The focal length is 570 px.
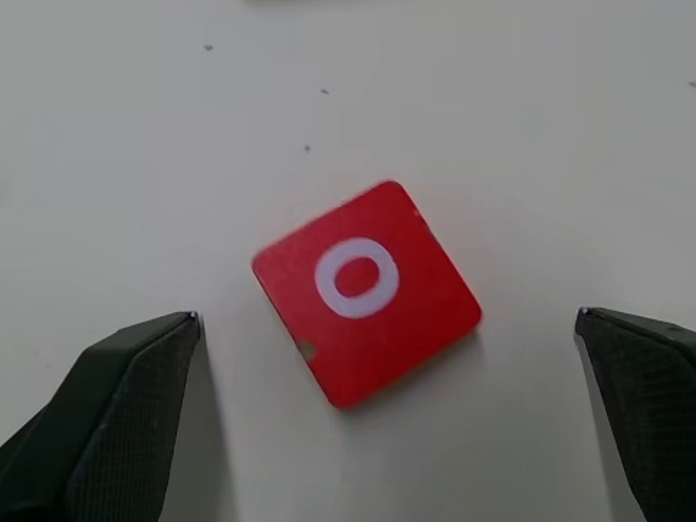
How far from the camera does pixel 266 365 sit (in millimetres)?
102

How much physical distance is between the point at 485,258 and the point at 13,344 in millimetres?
90

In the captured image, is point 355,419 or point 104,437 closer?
point 104,437

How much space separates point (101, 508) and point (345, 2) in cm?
10.8

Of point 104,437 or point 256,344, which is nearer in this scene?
point 104,437

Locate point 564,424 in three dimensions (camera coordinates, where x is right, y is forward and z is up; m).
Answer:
(0.038, 0.100, -0.029)

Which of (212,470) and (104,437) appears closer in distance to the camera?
(104,437)

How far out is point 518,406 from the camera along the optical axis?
0.10 m

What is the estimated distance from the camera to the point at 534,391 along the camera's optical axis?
101 millimetres

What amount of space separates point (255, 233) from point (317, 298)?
2.0 cm

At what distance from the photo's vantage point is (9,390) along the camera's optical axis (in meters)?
0.10

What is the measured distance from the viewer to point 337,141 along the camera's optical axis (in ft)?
0.37

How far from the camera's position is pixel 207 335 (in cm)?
10.3

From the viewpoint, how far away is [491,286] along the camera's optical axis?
105 mm

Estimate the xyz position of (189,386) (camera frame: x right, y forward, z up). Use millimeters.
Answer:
(-29, 101, -23)

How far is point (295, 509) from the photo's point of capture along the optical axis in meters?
0.10

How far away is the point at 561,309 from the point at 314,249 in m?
0.05

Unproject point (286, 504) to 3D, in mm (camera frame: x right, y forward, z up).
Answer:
(-11, 97, -42)

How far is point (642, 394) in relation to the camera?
0.08m

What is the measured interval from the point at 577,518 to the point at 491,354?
0.03 meters

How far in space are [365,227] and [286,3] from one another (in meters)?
0.06
